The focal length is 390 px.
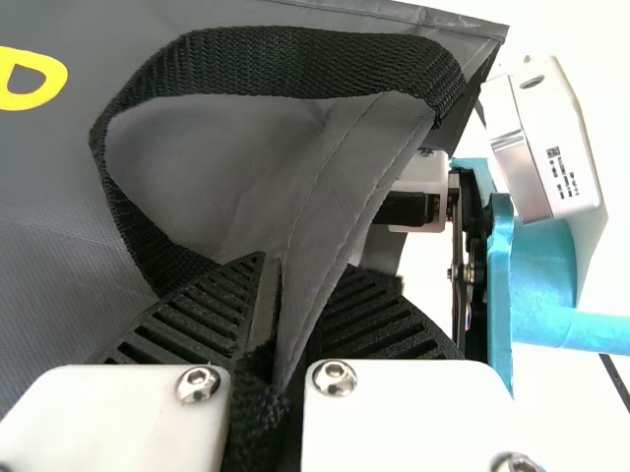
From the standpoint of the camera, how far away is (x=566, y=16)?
55.8 centimetres

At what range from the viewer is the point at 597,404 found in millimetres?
417

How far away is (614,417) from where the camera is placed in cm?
41.9

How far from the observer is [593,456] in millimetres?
389

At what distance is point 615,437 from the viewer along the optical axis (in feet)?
1.341

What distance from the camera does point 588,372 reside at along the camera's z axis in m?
0.430

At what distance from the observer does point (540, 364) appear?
1.350ft
